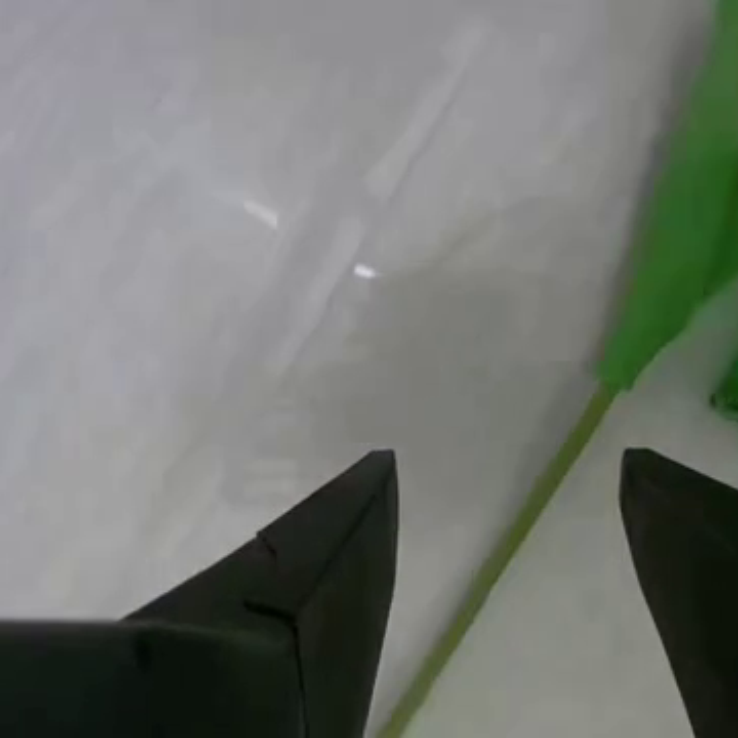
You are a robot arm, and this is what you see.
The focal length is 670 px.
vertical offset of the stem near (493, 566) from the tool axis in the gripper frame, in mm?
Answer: Down: 44 mm
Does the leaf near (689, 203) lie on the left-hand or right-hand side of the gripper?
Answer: Right
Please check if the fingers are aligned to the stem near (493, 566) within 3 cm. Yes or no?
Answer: No
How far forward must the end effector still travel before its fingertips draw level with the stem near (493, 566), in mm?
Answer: 40 mm
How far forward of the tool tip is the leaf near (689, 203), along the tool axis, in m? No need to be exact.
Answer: 0.06 m
